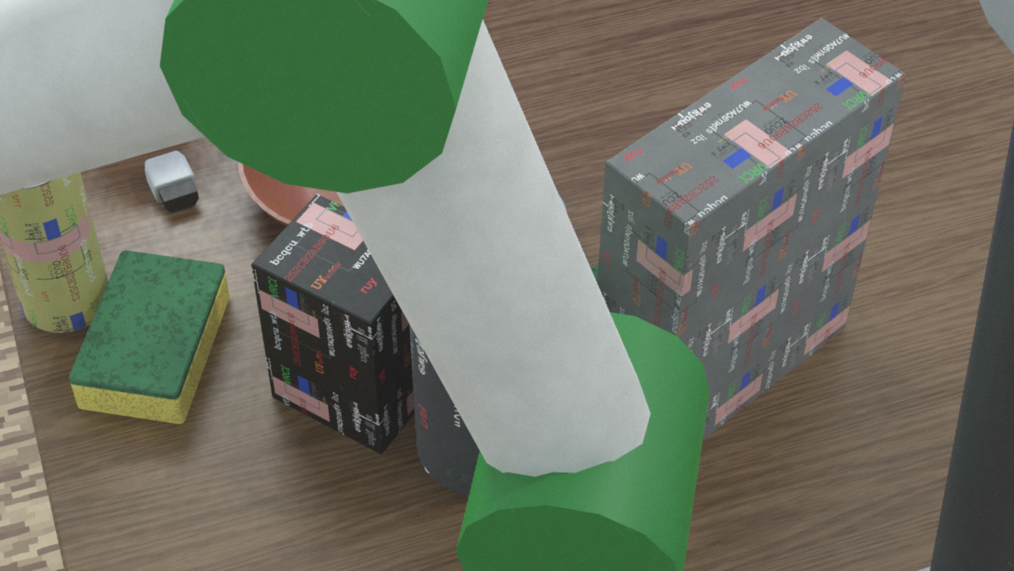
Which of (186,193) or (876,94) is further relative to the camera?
(186,193)

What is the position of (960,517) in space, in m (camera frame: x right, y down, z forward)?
(0.169, 0.086, 0.671)

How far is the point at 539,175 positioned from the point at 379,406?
36.5 centimetres

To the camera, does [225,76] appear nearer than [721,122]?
Yes

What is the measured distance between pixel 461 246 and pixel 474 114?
51 mm

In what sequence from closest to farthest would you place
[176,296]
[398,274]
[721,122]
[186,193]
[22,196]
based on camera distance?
[398,274], [721,122], [22,196], [176,296], [186,193]

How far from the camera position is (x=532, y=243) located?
648mm

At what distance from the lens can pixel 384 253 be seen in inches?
25.37

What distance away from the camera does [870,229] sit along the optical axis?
113.2cm

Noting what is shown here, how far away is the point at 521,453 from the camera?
0.72 m

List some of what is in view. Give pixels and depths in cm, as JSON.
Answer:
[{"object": "can", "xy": [53, 253], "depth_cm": 101.7}, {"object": "box", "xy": [753, 211], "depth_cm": 89.0}]

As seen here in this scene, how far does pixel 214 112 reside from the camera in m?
0.58

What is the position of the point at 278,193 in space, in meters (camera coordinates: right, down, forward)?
(-0.144, -0.058, 1.136)

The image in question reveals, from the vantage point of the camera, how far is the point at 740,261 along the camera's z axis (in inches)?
36.01

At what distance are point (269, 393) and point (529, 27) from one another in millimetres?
352

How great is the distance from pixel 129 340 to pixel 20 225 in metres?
0.09

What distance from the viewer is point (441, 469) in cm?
98.8

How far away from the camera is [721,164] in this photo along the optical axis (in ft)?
2.88
